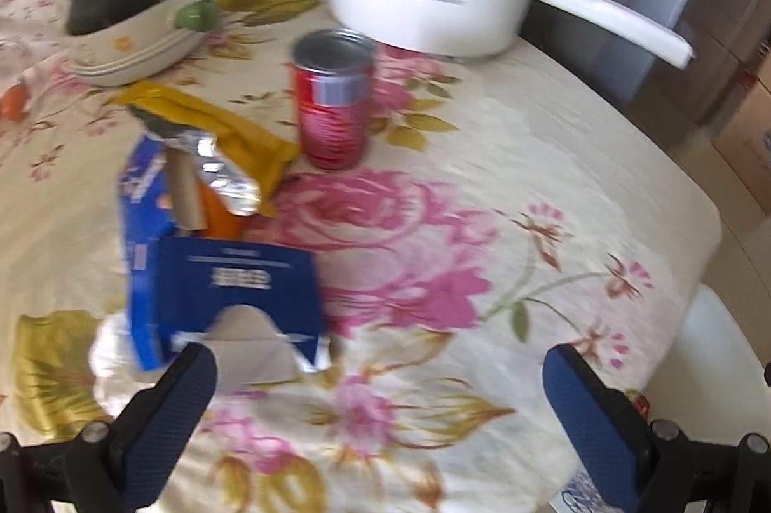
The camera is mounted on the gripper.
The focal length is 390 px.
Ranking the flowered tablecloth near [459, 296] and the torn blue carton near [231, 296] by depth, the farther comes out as the flowered tablecloth.
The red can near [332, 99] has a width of 46 mm.
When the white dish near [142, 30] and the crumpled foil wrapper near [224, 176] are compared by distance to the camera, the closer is the crumpled foil wrapper.
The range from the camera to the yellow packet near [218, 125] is 211 mm.
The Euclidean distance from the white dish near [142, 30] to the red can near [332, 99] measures 211 mm.
